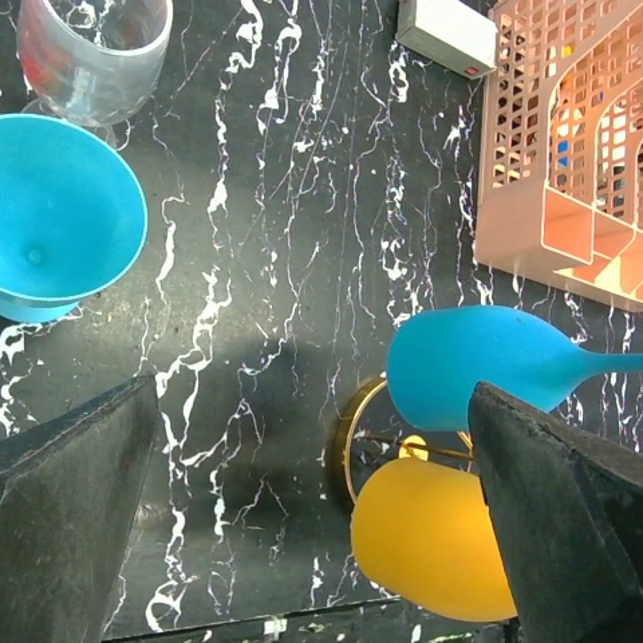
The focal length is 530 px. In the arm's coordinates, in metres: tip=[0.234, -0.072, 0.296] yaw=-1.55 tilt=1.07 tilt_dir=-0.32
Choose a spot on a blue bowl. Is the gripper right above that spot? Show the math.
Blue bowl: at (36, 206)
Spot straight below the gripper: (116, 383)
Offset right in the picture ~ -0.064 m
Offset up in the picture ~ 0.096 m
Picture right, in the arm's axes = (cos(yaw), sin(yaw)) = (cos(-1.55), sin(-1.55)) = (0.021, -1.000)
Picture up, in the arm's axes = (-sin(yaw), cos(yaw)) = (1.000, 0.021)
Move = offset right * picture right + offset up * picture up = -0.064 * (0.021, -1.000) + 0.096 * (1.000, 0.021) = (0.095, 0.066) m
Goal = tip + move = (0.234, -0.072) + (0.095, 0.066) = (0.329, -0.006) m
Length of the move = sqrt(0.095**2 + 0.066**2) = 0.116 m
Lined up (within 0.02 m)? 0.116 >= 0.02, so no
